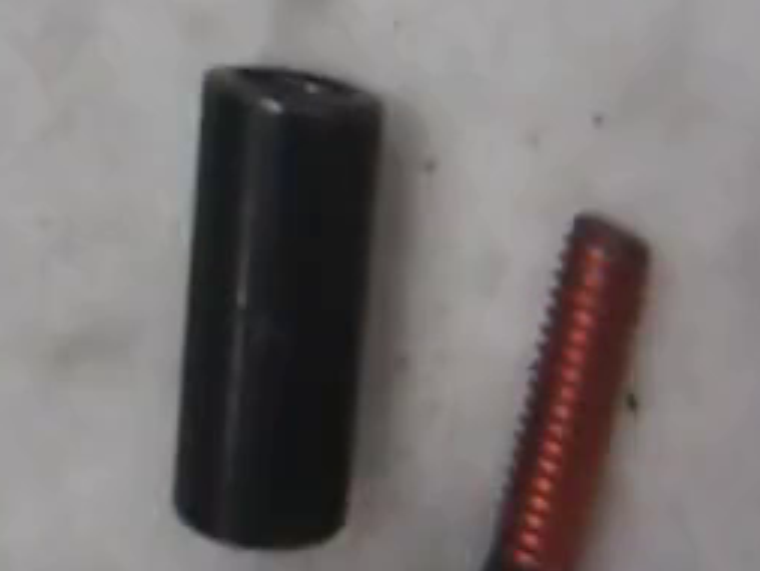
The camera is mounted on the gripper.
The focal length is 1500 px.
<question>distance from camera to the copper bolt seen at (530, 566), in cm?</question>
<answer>Around 14.4 cm</answer>
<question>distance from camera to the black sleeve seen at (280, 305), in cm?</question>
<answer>Around 13.0 cm</answer>
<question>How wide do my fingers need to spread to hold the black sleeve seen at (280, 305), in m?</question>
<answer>Around 0.015 m</answer>
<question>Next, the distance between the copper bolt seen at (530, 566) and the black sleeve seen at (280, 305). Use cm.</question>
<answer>Around 3.6 cm</answer>
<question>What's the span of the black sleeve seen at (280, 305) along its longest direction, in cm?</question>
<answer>Around 4.3 cm</answer>
